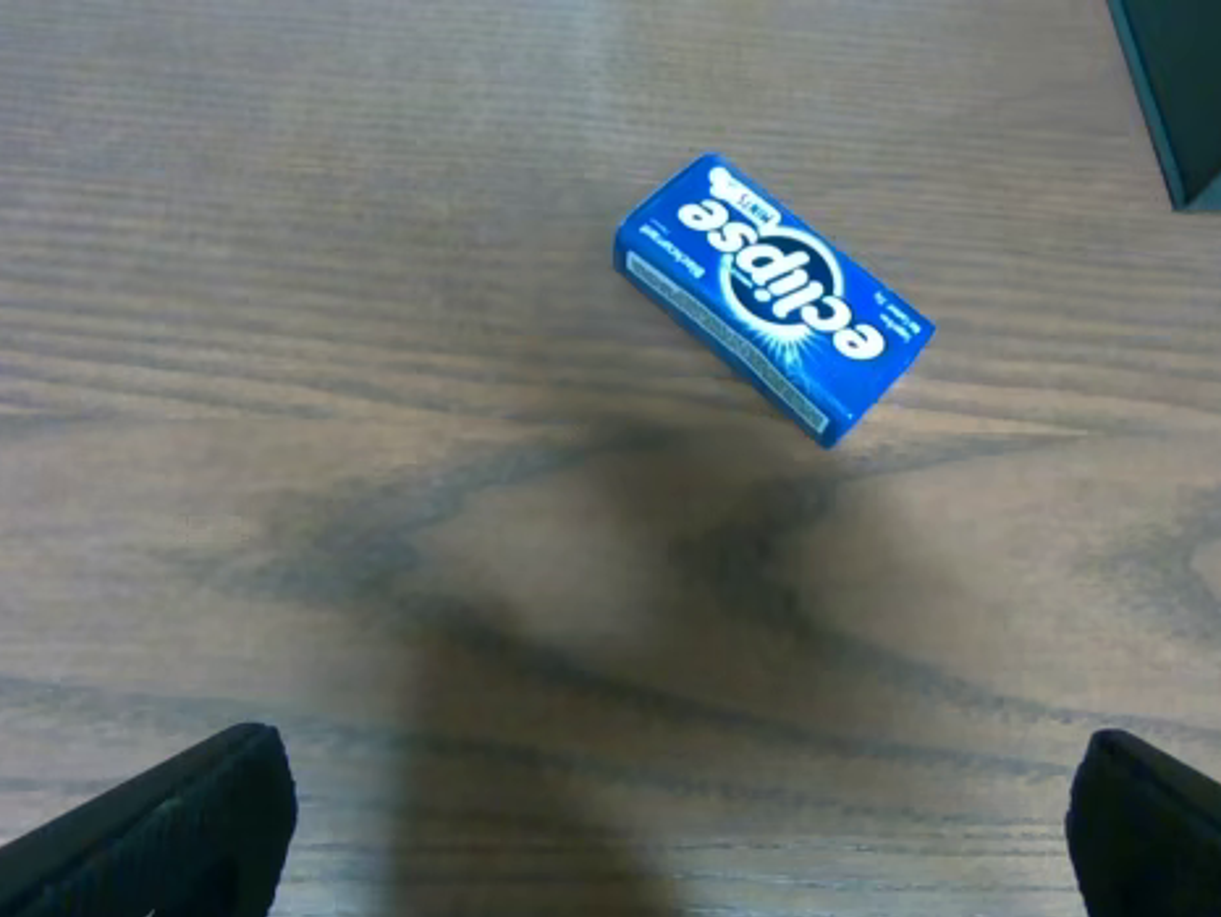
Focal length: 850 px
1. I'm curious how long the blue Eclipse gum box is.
7.6 cm.
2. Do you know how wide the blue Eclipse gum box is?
3.9 cm.
